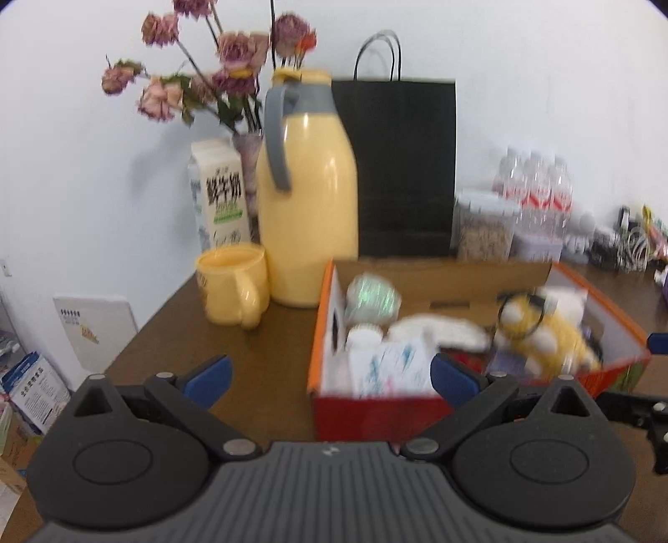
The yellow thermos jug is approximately 13cm in width.
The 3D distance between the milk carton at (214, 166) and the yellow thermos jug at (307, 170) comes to 18cm.
